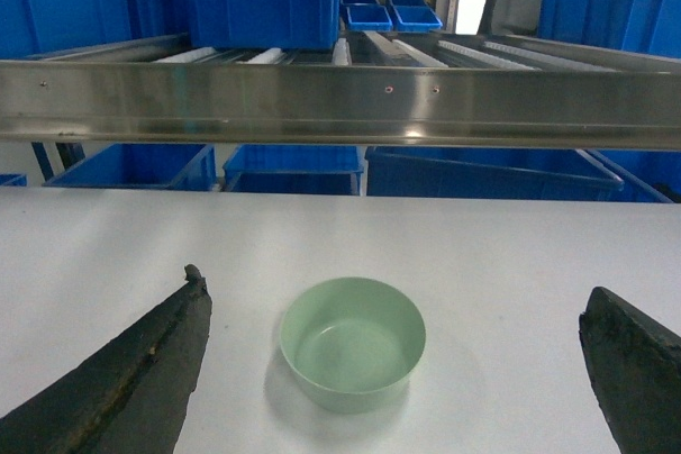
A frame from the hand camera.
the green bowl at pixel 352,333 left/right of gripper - left
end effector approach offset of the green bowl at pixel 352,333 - 218 millimetres
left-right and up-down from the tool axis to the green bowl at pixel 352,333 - left 20 millimetres, then down 250 millimetres
